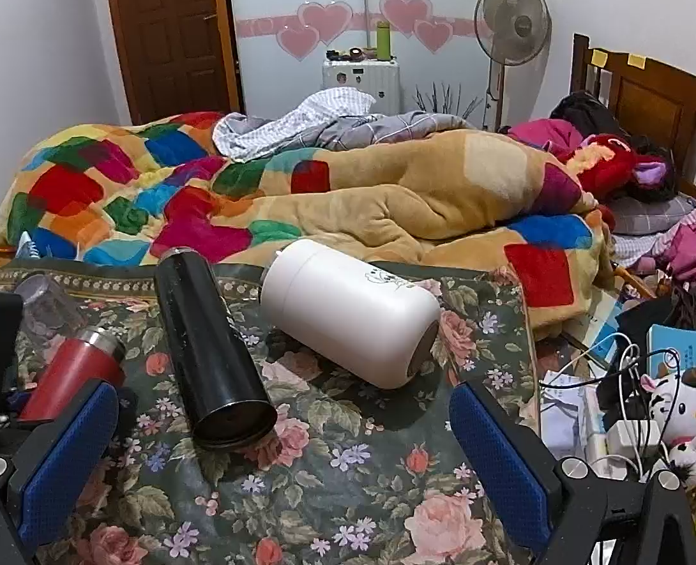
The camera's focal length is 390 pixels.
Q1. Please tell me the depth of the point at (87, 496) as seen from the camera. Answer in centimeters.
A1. Roughly 21.9 centimeters from the viewpoint.

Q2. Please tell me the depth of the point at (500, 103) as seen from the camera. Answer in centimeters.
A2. Roughly 188.9 centimeters from the viewpoint.

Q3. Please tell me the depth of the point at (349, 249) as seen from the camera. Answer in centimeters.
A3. Roughly 62.6 centimeters from the viewpoint.

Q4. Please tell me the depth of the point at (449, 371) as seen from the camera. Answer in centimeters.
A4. Roughly 32.8 centimeters from the viewpoint.

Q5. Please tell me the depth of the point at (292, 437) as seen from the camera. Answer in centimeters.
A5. Roughly 27.8 centimeters from the viewpoint.

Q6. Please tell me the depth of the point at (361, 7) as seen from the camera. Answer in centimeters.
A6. Roughly 167.4 centimeters from the viewpoint.

